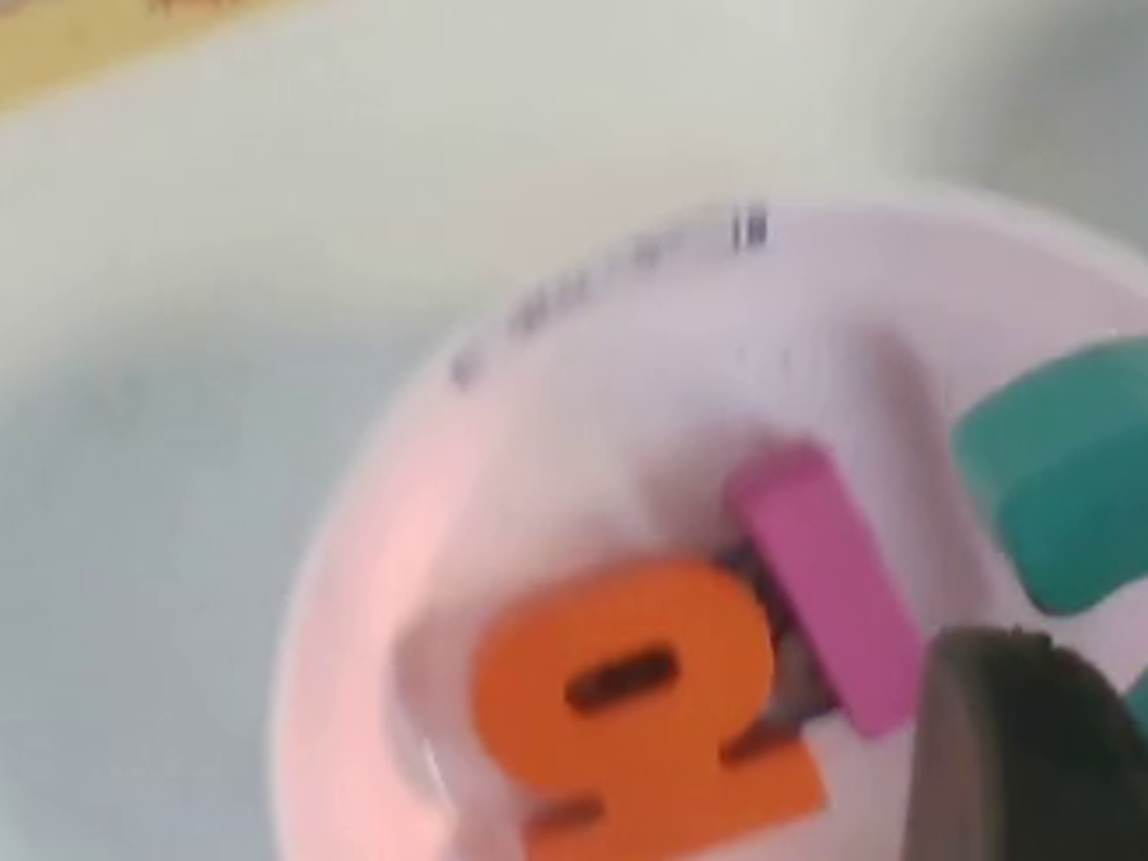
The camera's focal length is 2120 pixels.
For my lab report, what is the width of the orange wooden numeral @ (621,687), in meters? 0.03
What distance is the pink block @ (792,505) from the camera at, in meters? 0.25
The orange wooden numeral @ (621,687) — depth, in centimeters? 26
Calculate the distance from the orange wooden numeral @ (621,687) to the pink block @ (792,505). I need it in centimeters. 3
